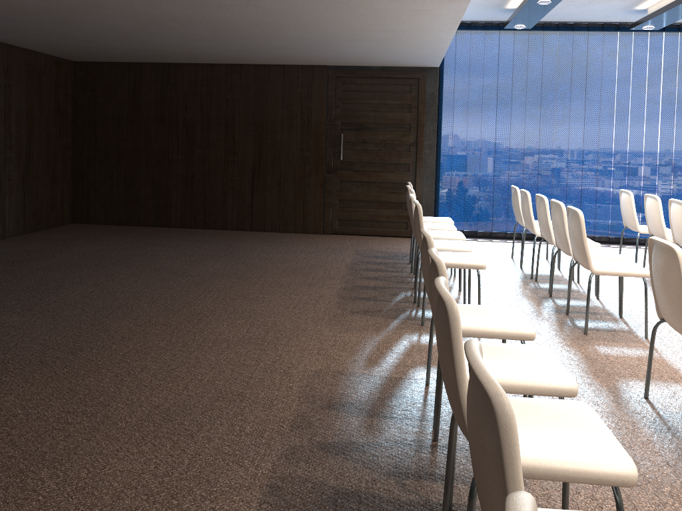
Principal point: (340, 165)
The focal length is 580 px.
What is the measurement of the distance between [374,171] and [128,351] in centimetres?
526

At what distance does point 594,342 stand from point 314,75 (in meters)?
5.51

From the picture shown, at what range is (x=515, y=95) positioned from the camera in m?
8.39

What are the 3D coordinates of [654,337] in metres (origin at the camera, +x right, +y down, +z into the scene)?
(1.66, 0.92, 3.10)

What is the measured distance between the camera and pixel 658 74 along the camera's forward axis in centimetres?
821

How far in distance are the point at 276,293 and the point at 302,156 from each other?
3.61m

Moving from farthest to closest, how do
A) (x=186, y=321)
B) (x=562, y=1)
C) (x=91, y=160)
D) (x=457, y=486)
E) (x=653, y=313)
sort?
(x=91, y=160) → (x=562, y=1) → (x=653, y=313) → (x=186, y=321) → (x=457, y=486)

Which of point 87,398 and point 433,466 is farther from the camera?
point 87,398

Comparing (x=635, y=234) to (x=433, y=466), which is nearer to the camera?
(x=433, y=466)

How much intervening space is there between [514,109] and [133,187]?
5.74 m

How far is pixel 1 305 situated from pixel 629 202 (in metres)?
6.26

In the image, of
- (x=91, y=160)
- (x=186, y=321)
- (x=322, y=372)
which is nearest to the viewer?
(x=322, y=372)

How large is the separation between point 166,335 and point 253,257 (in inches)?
110

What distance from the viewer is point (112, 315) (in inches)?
171

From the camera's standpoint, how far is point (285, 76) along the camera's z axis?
334 inches

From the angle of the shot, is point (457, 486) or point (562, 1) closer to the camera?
point (457, 486)

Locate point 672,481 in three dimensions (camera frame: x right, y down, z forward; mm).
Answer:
(1330, 1270, 2344)

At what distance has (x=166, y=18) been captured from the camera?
5.53 metres

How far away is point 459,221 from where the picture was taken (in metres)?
8.55

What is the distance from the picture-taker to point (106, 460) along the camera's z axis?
7.80 ft

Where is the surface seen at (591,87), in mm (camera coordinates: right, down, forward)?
(3560, -1108, 8286)

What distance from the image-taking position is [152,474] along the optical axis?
90.0 inches

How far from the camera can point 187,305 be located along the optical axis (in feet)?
15.2
